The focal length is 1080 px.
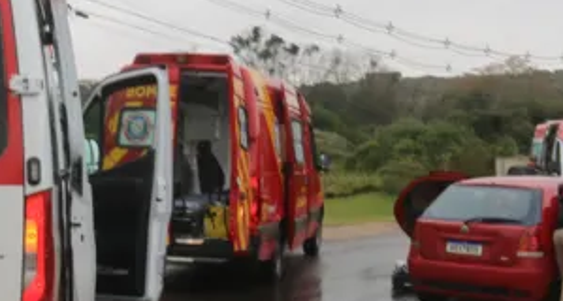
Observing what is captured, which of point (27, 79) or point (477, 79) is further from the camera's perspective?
point (477, 79)

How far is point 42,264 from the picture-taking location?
4511 mm

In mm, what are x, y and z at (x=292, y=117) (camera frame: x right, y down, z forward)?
(163, -511, 16966)

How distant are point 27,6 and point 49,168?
710 millimetres

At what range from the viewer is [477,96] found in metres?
64.4

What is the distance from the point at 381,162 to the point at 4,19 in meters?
44.0

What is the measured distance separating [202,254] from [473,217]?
334cm

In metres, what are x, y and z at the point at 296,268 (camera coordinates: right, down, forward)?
(0.23, 1.89, 17.36)

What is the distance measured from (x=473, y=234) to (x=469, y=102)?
2086 inches

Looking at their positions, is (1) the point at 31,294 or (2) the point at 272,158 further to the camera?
(2) the point at 272,158

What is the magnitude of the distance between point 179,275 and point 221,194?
2.49 metres

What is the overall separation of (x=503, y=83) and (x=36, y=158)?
6373 cm

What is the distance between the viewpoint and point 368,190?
43.8 metres

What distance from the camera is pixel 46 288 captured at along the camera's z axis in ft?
14.9

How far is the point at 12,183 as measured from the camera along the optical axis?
174 inches

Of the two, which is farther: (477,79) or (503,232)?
(477,79)

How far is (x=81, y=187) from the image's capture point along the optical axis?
5745 mm

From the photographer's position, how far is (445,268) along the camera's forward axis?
1150 centimetres

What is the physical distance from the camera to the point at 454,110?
202 feet

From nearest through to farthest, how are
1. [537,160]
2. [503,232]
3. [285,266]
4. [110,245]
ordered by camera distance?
[110,245] → [503,232] → [285,266] → [537,160]

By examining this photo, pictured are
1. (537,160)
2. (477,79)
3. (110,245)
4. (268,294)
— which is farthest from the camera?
(477,79)

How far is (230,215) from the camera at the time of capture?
1293 cm

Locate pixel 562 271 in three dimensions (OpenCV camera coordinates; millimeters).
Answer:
(2843, 1251, 11450)
